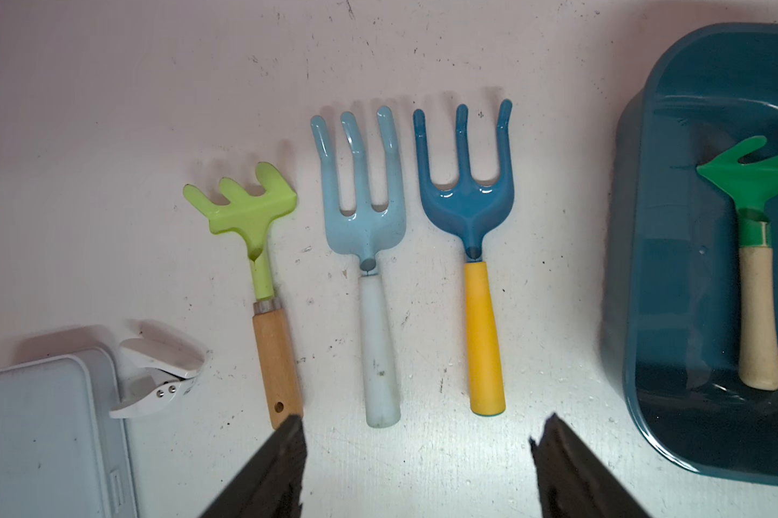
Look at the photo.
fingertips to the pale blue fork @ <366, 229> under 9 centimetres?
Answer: No.
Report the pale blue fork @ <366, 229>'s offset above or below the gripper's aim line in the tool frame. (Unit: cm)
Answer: Down by 3.5 centimetres.
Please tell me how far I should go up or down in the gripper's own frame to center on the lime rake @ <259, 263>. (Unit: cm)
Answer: Down by 5.4 centimetres.
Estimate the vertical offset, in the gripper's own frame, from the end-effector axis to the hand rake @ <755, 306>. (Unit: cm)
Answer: Down by 6.6 centimetres.
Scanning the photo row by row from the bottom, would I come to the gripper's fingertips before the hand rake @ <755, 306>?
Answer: Yes.
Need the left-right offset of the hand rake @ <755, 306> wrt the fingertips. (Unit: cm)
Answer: Right by 23.1 centimetres.
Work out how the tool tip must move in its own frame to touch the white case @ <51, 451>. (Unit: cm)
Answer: Left by 26.4 centimetres, down by 16.0 centimetres and forward by 10.3 centimetres.
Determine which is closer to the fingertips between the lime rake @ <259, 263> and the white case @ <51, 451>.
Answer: The lime rake.
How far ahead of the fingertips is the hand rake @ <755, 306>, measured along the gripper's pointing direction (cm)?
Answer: Around 13.8 centimetres.
